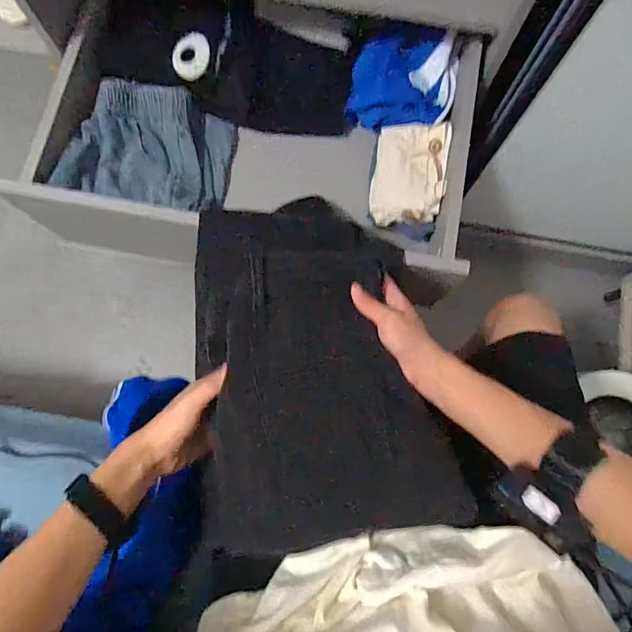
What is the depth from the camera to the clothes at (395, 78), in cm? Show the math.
Edges: (351, 78), (456, 78)
Real size across the view ≈ 18.3 cm
Size in pixels = 456 - 351 = 105 px
Focal length ≈ 450 px
Depth = focal length × real size / size in pixels = 450 × 18.3 / 105 = 78.4 cm
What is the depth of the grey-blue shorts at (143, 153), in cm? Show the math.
Edges: (65, 148), (230, 180)
Real size across the view ≈ 28.7 cm
Size in pixels = √((230 - 65)² + (180 - 148)²) = 168 px
Depth = focal length × real size / size in pixels = 450 × 28.7 / 168 = 76.9 cm
